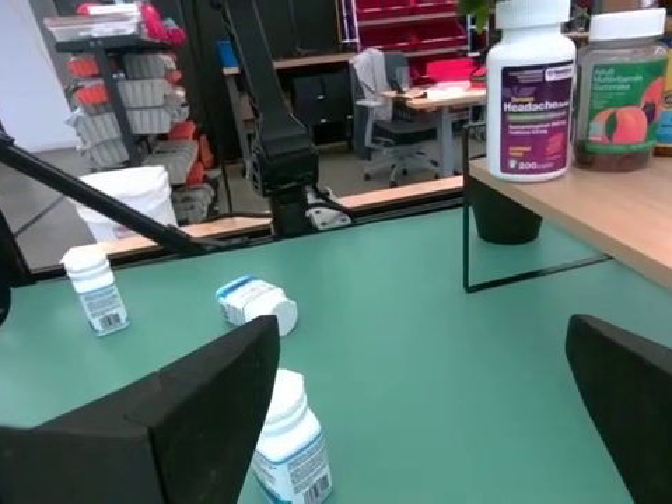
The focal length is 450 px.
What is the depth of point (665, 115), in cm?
36.8
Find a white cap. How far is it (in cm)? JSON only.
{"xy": [639, 23], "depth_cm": 31.9}
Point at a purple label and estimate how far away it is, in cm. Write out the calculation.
Pixel: (536, 86)
Edge pixels: (536, 174), (537, 66)
Size in the image = √((537 − 536)² + (174 − 66)²) = 108 px
True size ≈ 7.7 cm
Distance = focal length × true size / size in the image = 450 × 7.7 / 108 = 32.1 cm
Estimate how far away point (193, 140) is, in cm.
306.7
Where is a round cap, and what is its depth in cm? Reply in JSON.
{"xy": [287, 396], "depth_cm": 25.5}
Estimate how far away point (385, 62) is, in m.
3.231
